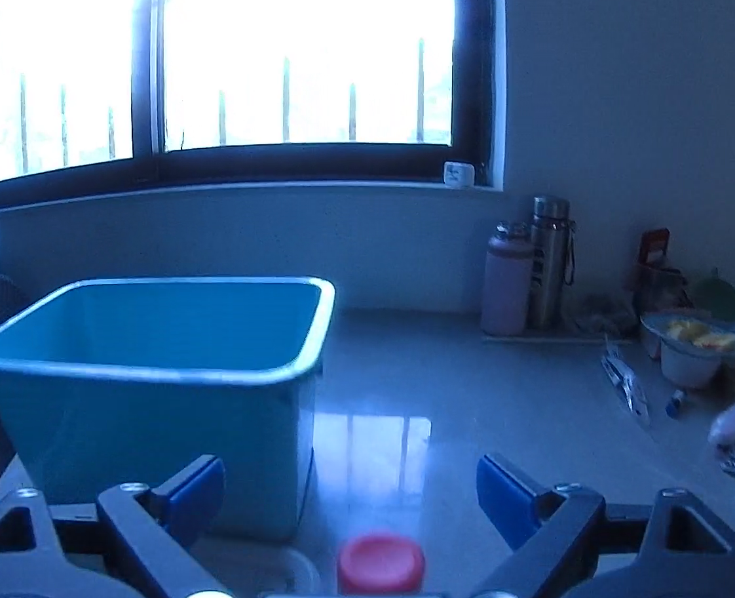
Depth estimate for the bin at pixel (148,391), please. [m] Around 0.298 meters
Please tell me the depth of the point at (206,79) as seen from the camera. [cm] Around 94.3 centimeters
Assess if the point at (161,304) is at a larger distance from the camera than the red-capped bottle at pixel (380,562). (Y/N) Y
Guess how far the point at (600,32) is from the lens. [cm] Around 73.5 centimeters
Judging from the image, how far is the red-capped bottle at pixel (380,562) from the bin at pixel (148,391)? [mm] Around 185 millimeters
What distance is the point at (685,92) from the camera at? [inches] Around 29.5 inches
